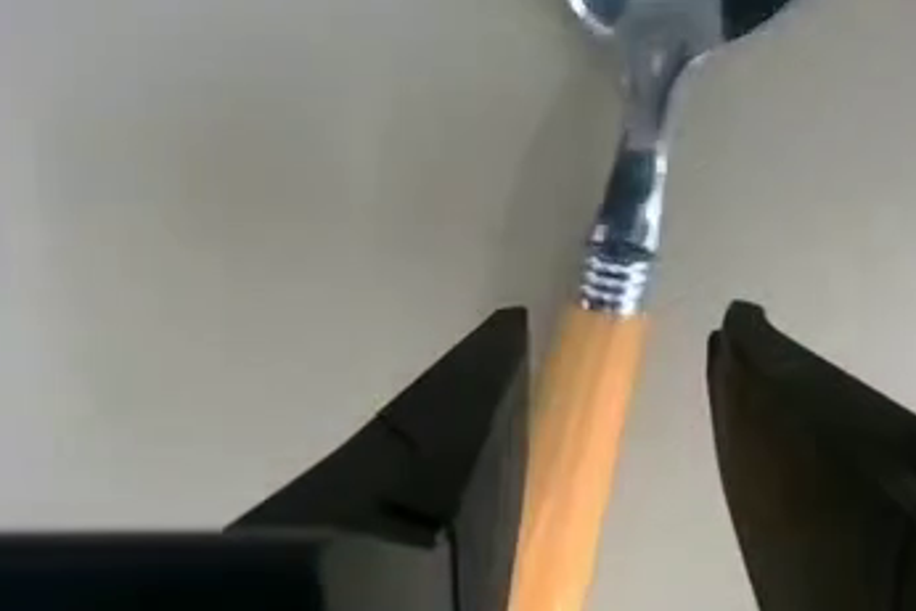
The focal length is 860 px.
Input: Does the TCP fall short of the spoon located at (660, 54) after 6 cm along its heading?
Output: no
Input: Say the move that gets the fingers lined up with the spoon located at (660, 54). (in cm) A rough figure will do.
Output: Shift it 0 cm to the right and 3 cm up.
